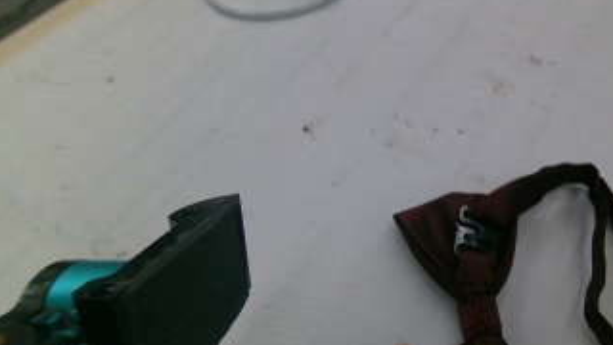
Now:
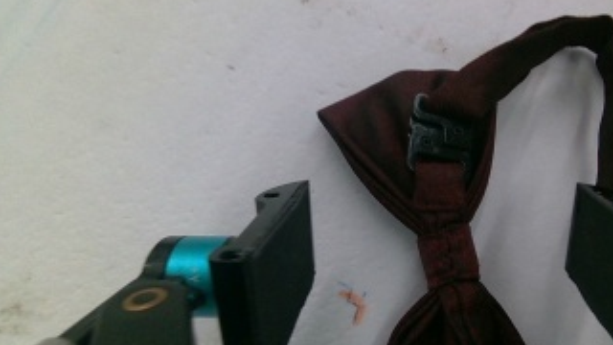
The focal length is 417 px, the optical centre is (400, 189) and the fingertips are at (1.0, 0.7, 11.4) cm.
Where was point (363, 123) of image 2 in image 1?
[424, 224]
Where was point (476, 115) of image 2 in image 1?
[501, 223]
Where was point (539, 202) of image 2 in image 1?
[549, 290]
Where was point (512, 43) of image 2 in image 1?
[527, 177]
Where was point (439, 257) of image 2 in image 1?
[473, 316]
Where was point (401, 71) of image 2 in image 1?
[451, 192]
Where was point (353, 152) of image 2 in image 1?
[416, 242]
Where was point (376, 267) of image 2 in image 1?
[426, 327]
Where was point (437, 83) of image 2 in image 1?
[476, 201]
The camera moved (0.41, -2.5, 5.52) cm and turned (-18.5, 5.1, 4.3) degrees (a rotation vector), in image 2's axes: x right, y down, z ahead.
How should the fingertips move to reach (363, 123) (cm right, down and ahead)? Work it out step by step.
In image 1: (424, 224)
Lens distortion: small
Without the rotation = (424, 224) rotated by (18.5, -5.1, -4.3) degrees = (384, 87)
Shift in y = 87 − 123 = -36 px
Pixels from centre = 87 − 189 = -102 px
Depth = (focal length × move down − pixels from centre × move ahead) / shift = (417 × (-2.5) − (-102) × 5.52) / (-36) = (-1042.5 − (-563.04)) / (-36) = -479.46 / (-36) = 13.3 cm
Right of the camera = (x − centre x) × depth / focal length = (363 − 400) × 13.3 / 417 = -1.2 cm
Down from the camera = (y − centre y) × depth / focal length = (123 − 189) × 13.3 / 417 = -2.1 cm
Offset = (right, down, depth) − fingertips = (-1.2, -2.1, 13.3) − (1.0, 0.7, 11.4) = (-2.2, -2.8, 1.9) cm
Is that point where the fingertips would close? no
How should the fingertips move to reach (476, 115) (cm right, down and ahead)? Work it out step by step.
In image 1: (501, 223)
Lens distortion: small
Without the rotation = (501, 223) rotated by (18.5, -5.1, -4.3) degrees = (462, 80)
Shift in y = 80 − 115 = -35 px
Pixels from centre = 80 − 189 = -109 px
Depth = (focal length × move down − pixels from centre × move ahead) / shift = (417 × (-2.5) − (-109) × 5.52) / (-35) = (-1042.5 − (-601.68)) / (-35) = -440.82 / (-35) = 12.6 cm
Right of the camera = (x − centre x) × depth / focal length = (476 − 400) × 12.6 / 417 = 2.3 cm
Down from the camera = (y − centre y) × depth / focal length = (115 − 189) × 12.6 / 417 = -2.2 cm
Offset = (right, down, depth) − fingertips = (2.3, -2.2, 12.6) − (1.0, 0.7, 11.4) = (1.3, -2.9, 1.2) cm
Is that point where the fingertips would close? no
